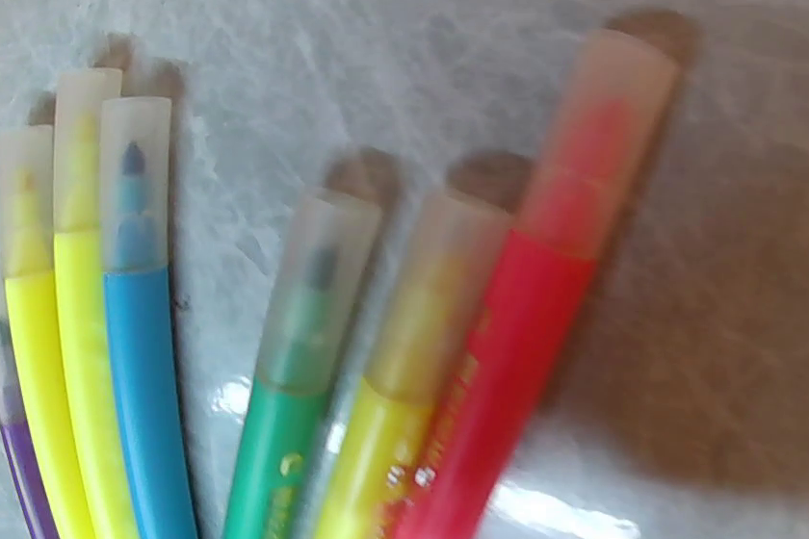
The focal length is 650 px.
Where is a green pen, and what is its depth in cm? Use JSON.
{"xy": [334, 229], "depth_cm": 11.0}
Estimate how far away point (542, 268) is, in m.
0.10
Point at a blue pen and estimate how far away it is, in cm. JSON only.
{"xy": [133, 126], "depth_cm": 11.1}
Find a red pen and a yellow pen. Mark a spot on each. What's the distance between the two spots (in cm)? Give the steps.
Red pen: pixel (620, 89), depth ≈ 9.9 cm
Yellow pen: pixel (81, 89), depth ≈ 10.9 cm
Difference across the image ≈ 10.9 cm
Depth difference = 10.9 - 9.9 = 1.0 cm
Distance = √(difference across the image² + depth difference²) = √(10.9² + 1.0²) = 10.9 cm
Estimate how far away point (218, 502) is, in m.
0.14
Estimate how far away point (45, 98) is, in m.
0.12
